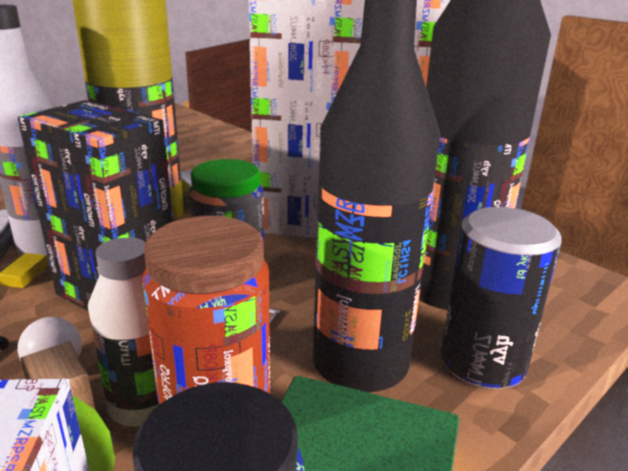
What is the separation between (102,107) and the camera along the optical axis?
47.3 cm

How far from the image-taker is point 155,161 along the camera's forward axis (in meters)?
0.45

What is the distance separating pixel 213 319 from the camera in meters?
0.29

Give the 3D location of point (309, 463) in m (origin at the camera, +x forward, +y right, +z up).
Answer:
(0.331, -0.002, -0.130)

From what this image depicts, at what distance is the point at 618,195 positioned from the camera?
1.51 meters

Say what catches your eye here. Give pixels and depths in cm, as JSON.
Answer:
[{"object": "can", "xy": [498, 295], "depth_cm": 38.8}, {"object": "box", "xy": [94, 185], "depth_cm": 42.4}]

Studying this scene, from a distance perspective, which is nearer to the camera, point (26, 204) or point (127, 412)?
point (127, 412)

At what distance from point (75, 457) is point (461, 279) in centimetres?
27.8

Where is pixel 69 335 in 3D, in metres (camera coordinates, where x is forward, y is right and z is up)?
(0.418, -0.176, -0.072)

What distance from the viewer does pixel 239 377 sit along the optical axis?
0.32 m

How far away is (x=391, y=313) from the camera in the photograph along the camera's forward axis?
39.3 cm

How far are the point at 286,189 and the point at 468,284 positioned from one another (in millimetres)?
261

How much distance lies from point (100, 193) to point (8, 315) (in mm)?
159

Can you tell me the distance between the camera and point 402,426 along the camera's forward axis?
35.8 cm

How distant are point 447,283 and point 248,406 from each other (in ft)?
1.03

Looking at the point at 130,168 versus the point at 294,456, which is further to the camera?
the point at 130,168

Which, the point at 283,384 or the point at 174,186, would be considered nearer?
the point at 283,384

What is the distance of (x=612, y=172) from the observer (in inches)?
59.26
